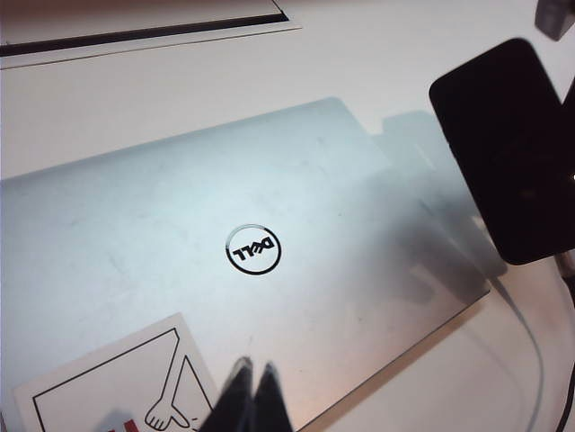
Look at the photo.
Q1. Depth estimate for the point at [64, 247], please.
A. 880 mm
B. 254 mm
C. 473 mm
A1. B

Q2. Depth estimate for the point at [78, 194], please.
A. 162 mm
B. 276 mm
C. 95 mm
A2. B

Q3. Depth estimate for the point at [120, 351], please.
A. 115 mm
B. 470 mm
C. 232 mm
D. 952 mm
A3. C

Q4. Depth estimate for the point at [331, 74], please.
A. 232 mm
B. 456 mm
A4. B

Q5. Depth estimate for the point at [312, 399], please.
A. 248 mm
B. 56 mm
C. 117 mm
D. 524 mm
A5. A

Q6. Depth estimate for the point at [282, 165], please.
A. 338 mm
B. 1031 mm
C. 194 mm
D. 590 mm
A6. A

